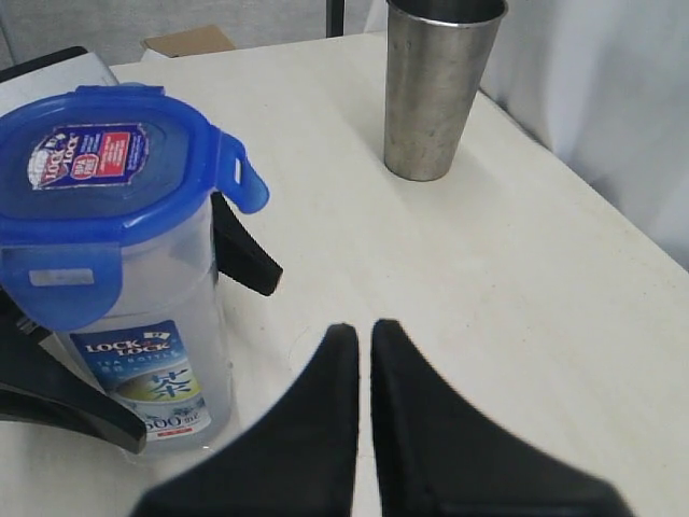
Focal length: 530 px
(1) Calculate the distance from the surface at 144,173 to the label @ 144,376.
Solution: They're about 9.6 cm apart.
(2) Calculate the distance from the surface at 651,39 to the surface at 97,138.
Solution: They're about 39.3 cm apart.
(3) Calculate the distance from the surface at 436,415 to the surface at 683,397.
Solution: They're about 33.0 cm apart.
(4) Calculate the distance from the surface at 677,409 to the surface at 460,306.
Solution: They're about 14.2 cm apart.
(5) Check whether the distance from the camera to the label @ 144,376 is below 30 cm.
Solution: Yes.
